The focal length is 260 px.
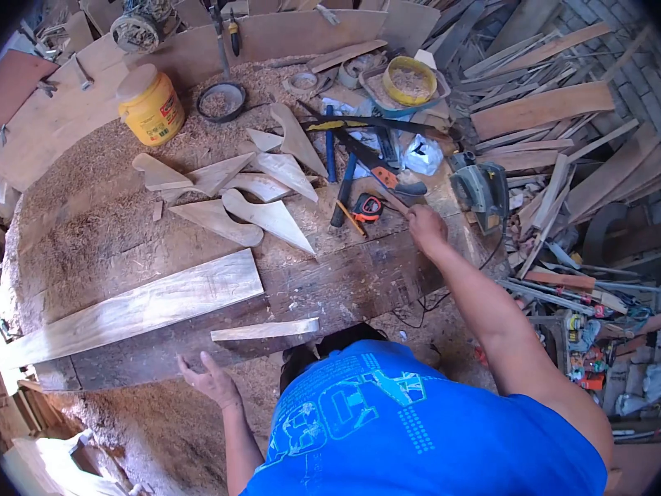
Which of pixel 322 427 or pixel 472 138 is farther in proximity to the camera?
pixel 472 138

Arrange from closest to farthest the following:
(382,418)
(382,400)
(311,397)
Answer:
1. (382,418)
2. (382,400)
3. (311,397)

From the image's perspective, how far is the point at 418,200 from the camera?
26.83 inches

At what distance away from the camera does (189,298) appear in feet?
1.66

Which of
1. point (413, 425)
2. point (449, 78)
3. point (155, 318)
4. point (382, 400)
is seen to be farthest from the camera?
point (449, 78)

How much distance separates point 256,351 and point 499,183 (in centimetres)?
76.6

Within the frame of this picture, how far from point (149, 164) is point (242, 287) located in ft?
1.37

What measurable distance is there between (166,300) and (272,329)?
27.3 cm

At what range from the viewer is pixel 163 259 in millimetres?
535

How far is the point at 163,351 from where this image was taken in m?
0.49

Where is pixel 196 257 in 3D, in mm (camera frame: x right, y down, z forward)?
(-326, 21, 555)

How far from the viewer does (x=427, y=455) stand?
146 mm

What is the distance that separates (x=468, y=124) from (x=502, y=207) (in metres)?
1.58

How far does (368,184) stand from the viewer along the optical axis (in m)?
0.65

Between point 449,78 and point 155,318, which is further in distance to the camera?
point 449,78

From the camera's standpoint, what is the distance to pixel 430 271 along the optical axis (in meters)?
0.69

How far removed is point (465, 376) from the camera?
1.35 metres

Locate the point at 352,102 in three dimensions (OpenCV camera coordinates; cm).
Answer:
(6.5, -45.3, 69.4)

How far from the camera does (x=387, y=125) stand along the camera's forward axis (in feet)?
2.25

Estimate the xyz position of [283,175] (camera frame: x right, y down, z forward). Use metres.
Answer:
(-0.114, -0.174, 0.590)

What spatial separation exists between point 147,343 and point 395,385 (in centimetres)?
59.0

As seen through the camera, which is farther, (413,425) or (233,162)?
(233,162)

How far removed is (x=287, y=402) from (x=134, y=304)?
0.45 meters
